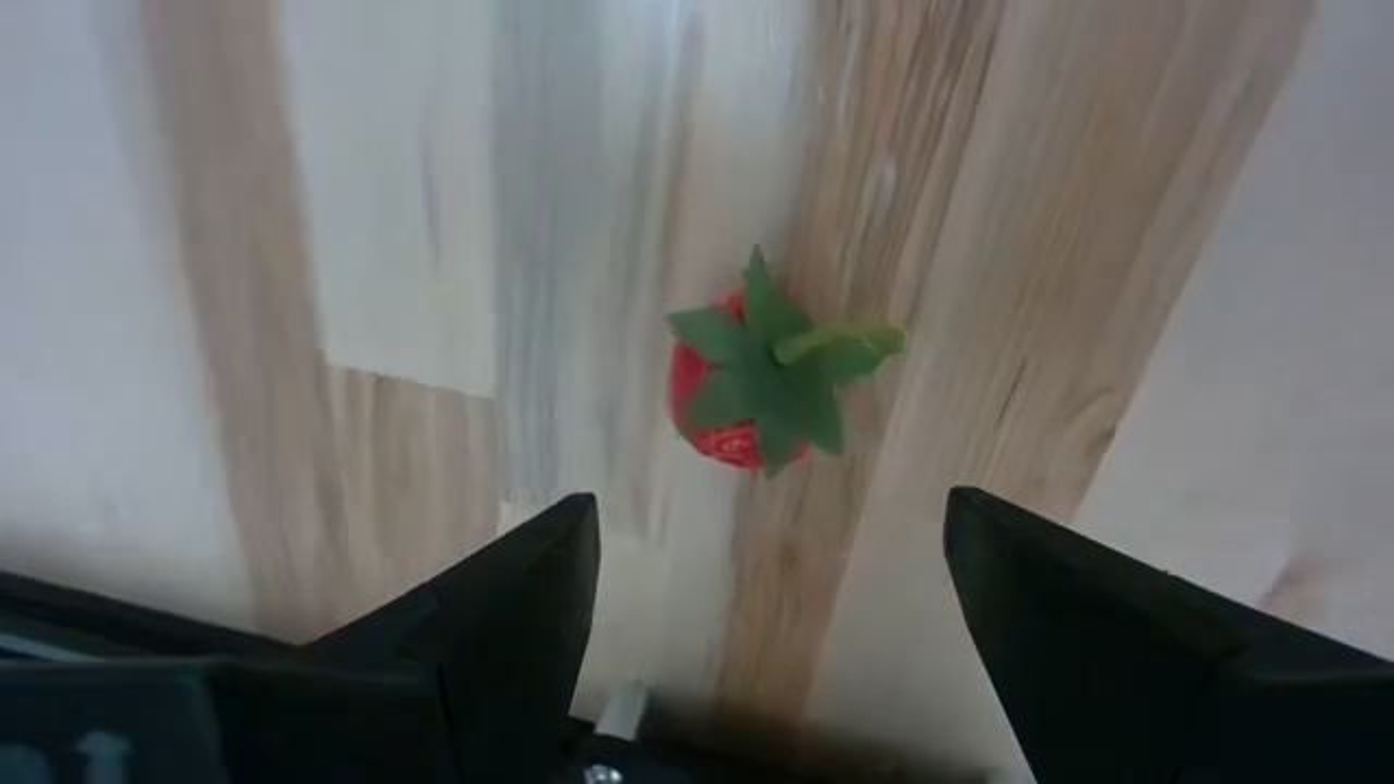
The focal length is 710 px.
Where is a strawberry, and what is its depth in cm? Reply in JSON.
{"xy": [763, 362], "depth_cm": 12.1}
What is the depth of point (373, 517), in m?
0.189
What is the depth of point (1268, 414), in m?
0.135
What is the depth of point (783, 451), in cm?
12.5
